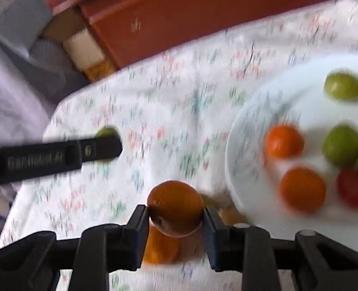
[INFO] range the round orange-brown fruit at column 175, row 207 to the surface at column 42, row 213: 25.6 cm
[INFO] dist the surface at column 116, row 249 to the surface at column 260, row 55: 29.5 cm
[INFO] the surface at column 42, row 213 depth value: 33.1 cm
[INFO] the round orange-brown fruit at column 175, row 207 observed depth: 14.0 cm
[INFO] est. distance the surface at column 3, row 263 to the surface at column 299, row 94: 26.7 cm
